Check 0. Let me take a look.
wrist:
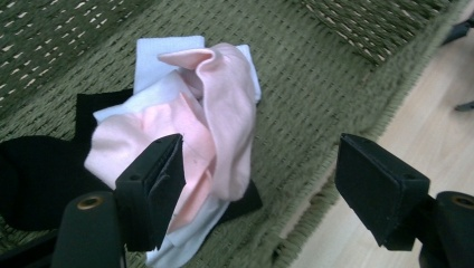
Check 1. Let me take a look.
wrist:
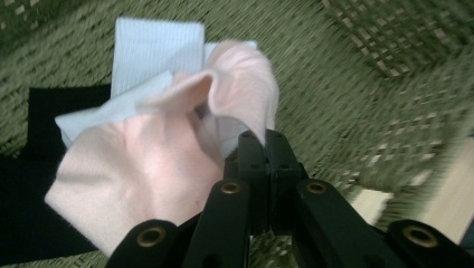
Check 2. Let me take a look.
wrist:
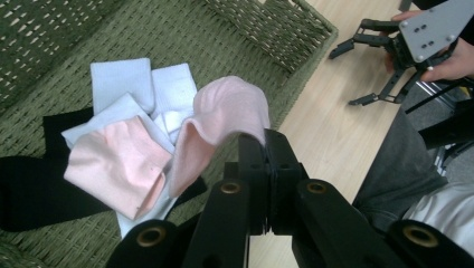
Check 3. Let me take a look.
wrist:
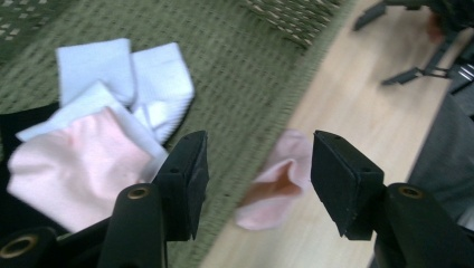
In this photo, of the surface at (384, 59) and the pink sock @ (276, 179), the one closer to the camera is the pink sock @ (276, 179).
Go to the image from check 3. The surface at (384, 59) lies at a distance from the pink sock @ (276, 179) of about 222 mm.
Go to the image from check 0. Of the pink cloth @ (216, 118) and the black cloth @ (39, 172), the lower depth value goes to the pink cloth.
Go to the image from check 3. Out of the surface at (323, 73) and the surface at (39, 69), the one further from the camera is the surface at (323, 73).
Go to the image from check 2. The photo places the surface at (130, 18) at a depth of 320 mm.
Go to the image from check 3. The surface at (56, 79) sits 241 mm from the camera.
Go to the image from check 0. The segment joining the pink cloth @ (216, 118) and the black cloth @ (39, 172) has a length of 163 mm.
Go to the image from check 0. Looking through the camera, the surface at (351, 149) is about 89 mm away.
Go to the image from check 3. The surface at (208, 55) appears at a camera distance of 274 mm.
